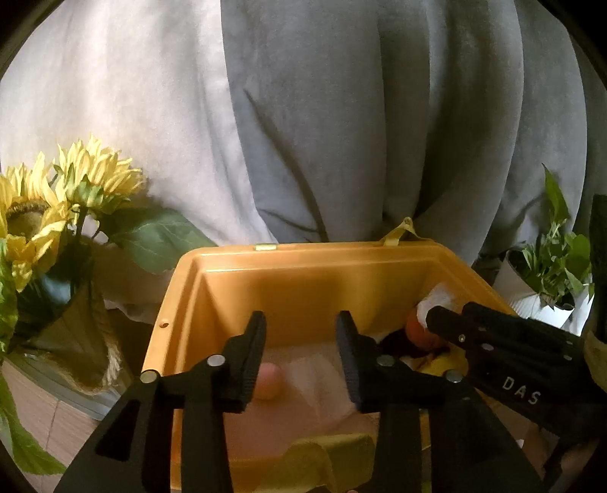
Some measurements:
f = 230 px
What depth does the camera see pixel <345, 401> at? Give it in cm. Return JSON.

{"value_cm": 21.2}

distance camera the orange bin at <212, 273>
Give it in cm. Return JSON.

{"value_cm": 19.9}

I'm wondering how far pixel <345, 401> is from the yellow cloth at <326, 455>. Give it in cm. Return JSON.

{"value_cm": 17.8}

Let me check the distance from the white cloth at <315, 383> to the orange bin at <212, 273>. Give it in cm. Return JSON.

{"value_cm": 15.9}

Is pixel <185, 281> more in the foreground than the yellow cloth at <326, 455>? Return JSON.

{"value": false}

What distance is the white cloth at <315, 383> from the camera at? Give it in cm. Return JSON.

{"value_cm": 23.1}

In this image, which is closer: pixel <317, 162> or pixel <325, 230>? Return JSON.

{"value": "pixel <317, 162>"}

